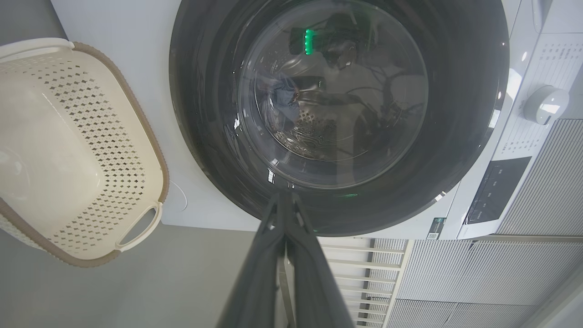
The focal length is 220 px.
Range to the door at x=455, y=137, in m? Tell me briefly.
The door at x=455, y=137 appears at a camera distance of 0.308 m.
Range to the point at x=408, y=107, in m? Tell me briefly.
The point at x=408, y=107 appears at a camera distance of 0.323 m.
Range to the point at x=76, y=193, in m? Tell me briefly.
The point at x=76, y=193 appears at a camera distance of 0.401 m.
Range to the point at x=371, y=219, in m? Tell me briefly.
The point at x=371, y=219 appears at a camera distance of 0.397 m.
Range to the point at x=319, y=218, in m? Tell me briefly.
The point at x=319, y=218 appears at a camera distance of 0.412 m.
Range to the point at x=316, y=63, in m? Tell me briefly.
The point at x=316, y=63 appears at a camera distance of 0.348 m.
